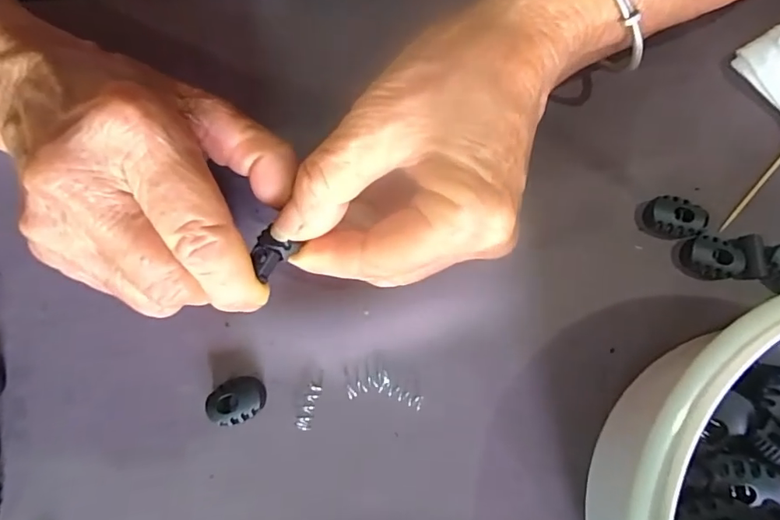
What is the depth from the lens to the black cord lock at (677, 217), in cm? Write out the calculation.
Opposite edges: (636, 213), (708, 223)
True size across the view ≈ 3.1 cm
Apparent size = √((708 − 636)² + (223 − 213)²) = 73 px
Focal length ≈ 490 px
Depth = focal length × true size / apparent size = 490 × 3.1 / 73 = 20.8 cm
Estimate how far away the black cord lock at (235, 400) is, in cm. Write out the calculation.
Opposite edges: (205, 401), (266, 401)
True size across the view ≈ 2.4 cm
Apparent size = 266 − 205 = 61 px
Depth = focal length × true size / apparent size = 490 × 2.4 / 61 = 19.3 cm
